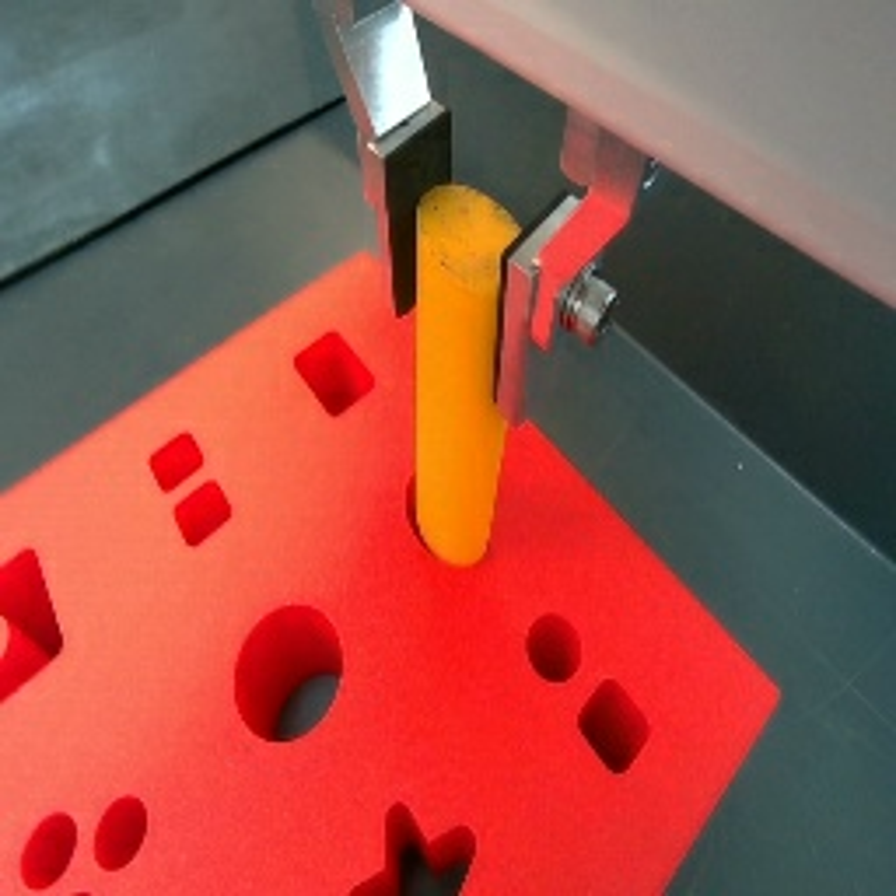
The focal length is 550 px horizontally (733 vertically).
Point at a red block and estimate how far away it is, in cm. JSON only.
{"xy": [554, 715], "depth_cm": 17.1}
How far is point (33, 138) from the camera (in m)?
0.354
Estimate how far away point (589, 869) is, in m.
0.151
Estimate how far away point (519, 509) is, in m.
0.206
